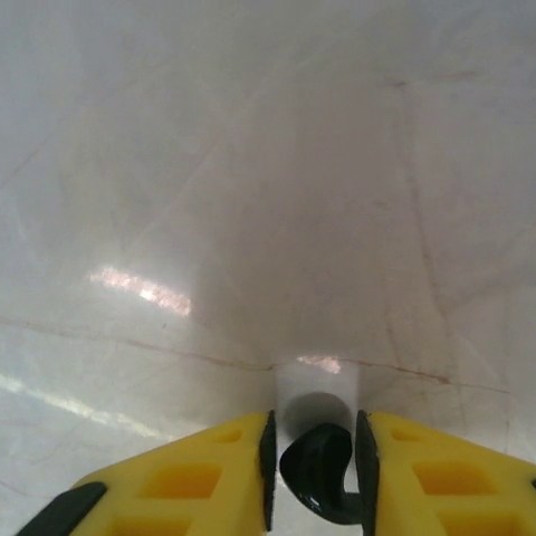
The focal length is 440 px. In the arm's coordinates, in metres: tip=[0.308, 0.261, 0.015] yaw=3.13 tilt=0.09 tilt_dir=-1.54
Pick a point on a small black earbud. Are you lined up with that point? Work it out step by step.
Small black earbud: at (319, 470)
Going straight down, the gripper lands at: (315, 434)
Offset right in the picture ≈ 0.001 m
Offset up in the picture ≈ -0.006 m
Picture right, in the arm's axes = (cos(yaw), sin(yaw)) = (cos(3.13), sin(3.13)) = (-1.000, 0.012)
Picture up, in the arm's axes = (-sin(yaw), cos(yaw)) = (-0.012, -1.000)
Move = offset right · picture right + offset up · picture up = 0.001 · (-1.000, 0.012) + (-0.006) · (-0.012, -1.000) = (-0.001, 0.006) m
New position = tip + move = (0.308, 0.261) + (-0.001, 0.006) = (0.307, 0.267) m
Length of the move = √((-0.001)² + 0.006²) = 0.006 m
Lined up (within 0.02 m)? 0.006 < 0.02, so yes
